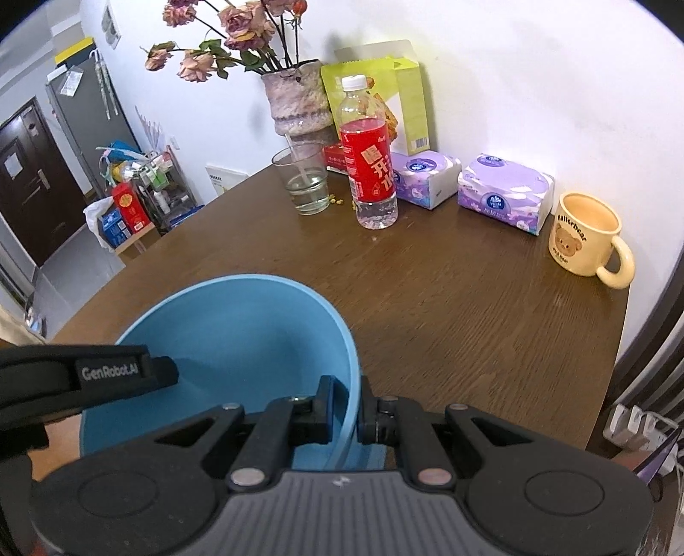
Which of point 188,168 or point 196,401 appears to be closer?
point 196,401

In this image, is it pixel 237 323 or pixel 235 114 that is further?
pixel 235 114

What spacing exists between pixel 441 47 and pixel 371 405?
1.720 ft

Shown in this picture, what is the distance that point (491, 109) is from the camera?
380 millimetres

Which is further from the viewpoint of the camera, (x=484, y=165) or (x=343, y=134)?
(x=484, y=165)

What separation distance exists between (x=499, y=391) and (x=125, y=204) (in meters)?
1.949

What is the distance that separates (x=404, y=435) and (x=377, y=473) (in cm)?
1.8

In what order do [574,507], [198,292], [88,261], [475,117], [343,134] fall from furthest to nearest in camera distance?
[88,261]
[475,117]
[343,134]
[198,292]
[574,507]

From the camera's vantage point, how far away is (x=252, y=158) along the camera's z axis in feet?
3.326

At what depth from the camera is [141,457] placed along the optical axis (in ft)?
0.178

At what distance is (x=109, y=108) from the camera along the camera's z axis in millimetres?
1766

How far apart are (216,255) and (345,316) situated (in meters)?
0.279

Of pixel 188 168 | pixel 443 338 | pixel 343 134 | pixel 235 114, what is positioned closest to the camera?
pixel 443 338

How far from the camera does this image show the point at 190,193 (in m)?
1.845

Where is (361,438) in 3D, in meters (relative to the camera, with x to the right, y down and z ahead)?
(0.006, 0.040, 0.093)

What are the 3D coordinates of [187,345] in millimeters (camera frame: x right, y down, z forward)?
(-93, 22, 173)

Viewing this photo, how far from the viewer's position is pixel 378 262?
415 mm

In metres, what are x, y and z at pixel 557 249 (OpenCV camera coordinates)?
(0.281, -0.079, 0.345)

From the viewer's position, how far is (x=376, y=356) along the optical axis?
32.4cm

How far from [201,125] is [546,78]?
1.322m

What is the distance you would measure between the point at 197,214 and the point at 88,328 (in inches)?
13.62

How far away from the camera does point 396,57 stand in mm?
390

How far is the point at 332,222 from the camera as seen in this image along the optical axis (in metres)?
0.498
